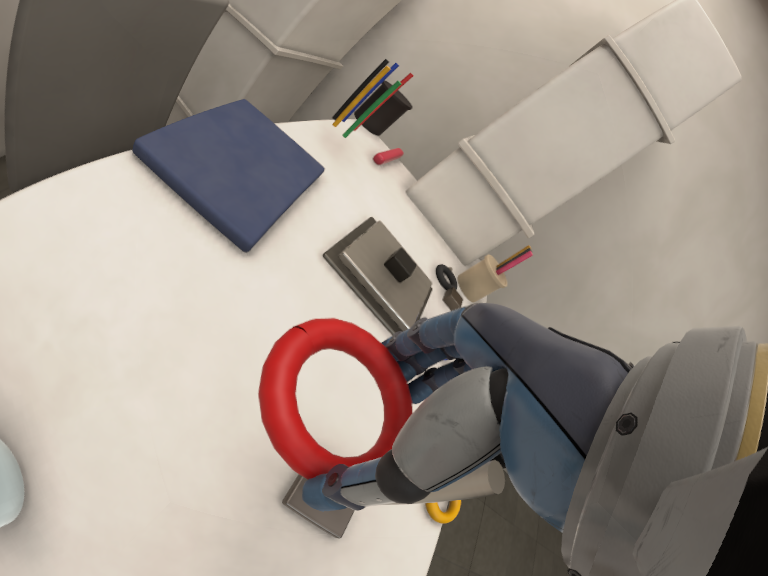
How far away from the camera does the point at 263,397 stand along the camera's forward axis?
11.4 cm

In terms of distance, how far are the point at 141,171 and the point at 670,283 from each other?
164.9 centimetres

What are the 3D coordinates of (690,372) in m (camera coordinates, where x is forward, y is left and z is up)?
(0.031, -0.046, -0.013)

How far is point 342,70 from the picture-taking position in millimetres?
1037

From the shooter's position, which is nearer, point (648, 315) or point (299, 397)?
point (299, 397)

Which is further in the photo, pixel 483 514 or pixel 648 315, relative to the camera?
pixel 483 514

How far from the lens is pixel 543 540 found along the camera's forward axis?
1775 millimetres

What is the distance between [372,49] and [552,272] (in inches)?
44.26

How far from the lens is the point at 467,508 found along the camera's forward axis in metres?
1.438

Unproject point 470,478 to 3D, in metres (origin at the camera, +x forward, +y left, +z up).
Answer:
(0.159, -0.051, -0.112)

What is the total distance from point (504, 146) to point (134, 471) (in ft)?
2.599

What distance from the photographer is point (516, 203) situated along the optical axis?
0.676 metres

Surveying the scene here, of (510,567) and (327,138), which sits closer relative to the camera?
(327,138)

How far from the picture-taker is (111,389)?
170 mm

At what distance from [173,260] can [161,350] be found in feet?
0.304

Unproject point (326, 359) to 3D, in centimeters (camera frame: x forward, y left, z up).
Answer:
(34.6, 6.5, -8.0)

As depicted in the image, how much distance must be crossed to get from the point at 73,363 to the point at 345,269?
34.7 centimetres

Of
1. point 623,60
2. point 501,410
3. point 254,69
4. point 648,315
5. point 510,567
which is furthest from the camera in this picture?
point 510,567

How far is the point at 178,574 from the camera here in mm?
128

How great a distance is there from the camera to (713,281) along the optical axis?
857mm

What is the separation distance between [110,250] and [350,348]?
248 mm

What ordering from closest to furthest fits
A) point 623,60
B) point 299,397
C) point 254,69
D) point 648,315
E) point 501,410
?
point 501,410 → point 299,397 → point 623,60 → point 254,69 → point 648,315

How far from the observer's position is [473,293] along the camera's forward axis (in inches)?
27.42
